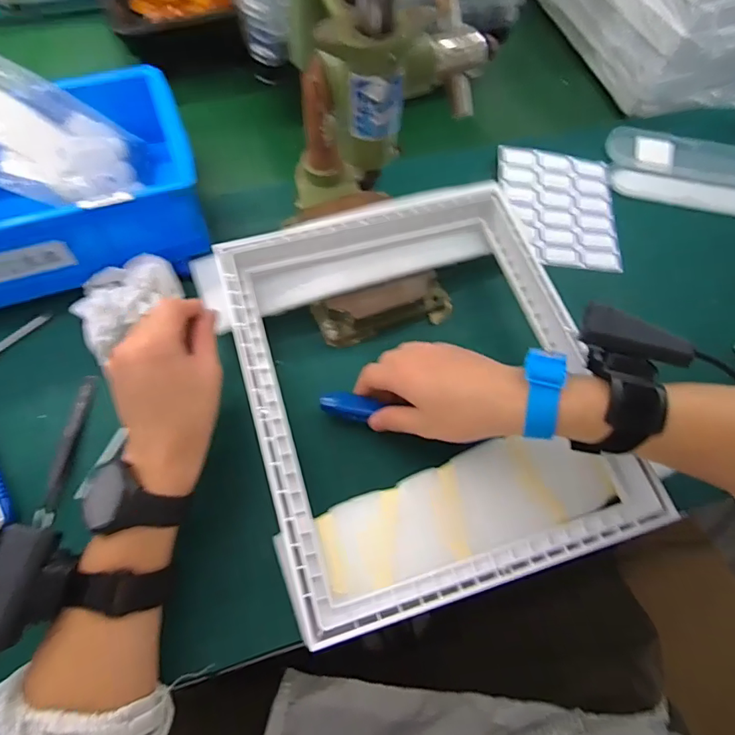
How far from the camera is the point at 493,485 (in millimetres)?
377

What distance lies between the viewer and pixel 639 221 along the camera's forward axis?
1.850ft

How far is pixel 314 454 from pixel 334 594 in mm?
111

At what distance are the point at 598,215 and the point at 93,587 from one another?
0.578 metres

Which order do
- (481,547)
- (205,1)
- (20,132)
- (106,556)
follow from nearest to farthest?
(106,556) → (481,547) → (20,132) → (205,1)

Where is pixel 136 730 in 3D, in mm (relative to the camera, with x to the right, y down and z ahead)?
(-141, 221, 297)

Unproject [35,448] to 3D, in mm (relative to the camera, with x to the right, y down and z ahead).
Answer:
(-277, 67, 406)

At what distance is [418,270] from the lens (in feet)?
1.537

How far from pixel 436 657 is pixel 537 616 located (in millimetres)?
127

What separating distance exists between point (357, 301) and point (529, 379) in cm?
18.8

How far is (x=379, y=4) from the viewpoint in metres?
0.268

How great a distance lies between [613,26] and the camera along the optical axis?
581 mm

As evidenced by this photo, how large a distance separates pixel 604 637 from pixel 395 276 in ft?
1.437

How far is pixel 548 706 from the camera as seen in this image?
1.595 feet

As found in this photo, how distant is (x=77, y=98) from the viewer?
1.576 feet

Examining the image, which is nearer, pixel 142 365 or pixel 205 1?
pixel 142 365

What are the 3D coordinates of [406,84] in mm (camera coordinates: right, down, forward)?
(26, -191, 328)

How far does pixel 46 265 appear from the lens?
1.422ft

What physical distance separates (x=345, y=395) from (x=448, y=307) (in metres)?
0.143

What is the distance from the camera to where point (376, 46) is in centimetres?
28.3

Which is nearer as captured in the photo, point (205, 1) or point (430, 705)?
point (430, 705)

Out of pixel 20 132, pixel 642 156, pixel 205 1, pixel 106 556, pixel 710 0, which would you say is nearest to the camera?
pixel 106 556

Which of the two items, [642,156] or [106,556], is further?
[642,156]
